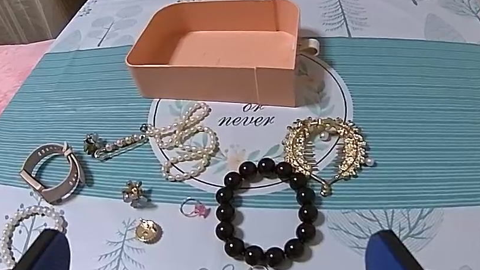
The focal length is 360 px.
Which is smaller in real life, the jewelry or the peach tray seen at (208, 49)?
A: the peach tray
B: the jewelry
B
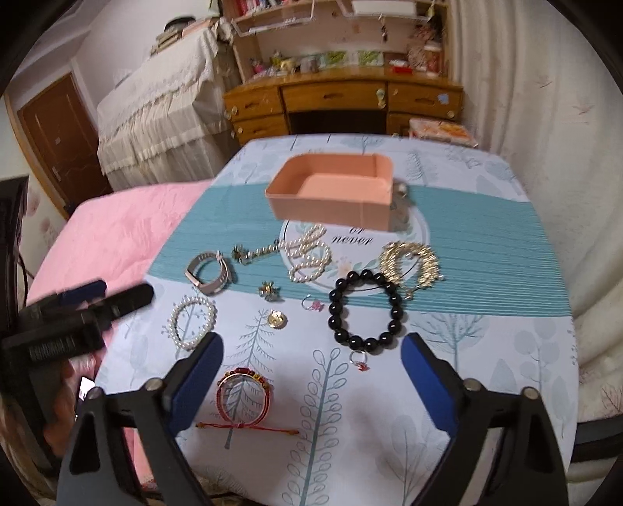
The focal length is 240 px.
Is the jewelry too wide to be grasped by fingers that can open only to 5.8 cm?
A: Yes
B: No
A
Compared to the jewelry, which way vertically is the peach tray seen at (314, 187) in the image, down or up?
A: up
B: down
A
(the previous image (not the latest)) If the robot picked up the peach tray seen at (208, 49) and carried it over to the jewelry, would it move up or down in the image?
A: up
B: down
B
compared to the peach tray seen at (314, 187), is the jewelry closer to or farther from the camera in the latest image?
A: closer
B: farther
A
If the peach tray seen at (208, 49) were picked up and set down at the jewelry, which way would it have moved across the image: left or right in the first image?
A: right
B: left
A
